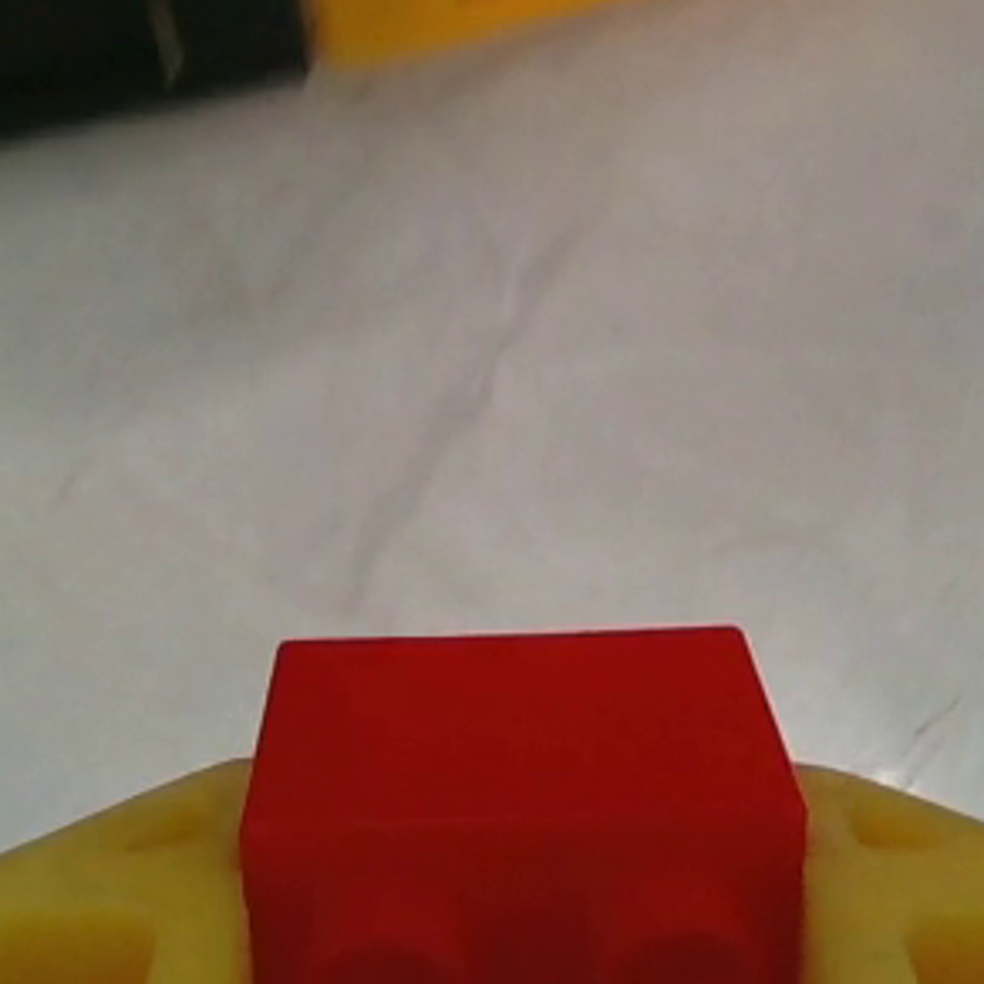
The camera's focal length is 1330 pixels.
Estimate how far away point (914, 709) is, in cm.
20.4
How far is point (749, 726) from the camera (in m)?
0.08
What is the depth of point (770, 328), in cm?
19.6
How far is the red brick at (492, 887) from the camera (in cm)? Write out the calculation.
Actual size ≈ 3.0 cm
Opposite edges: (244, 887), (803, 887)
Apparent size = 803 − 244 = 559 px
Depth = focal length × actual size ÷ apparent size = 1330 × 3.0 ÷ 559 = 7.1 cm
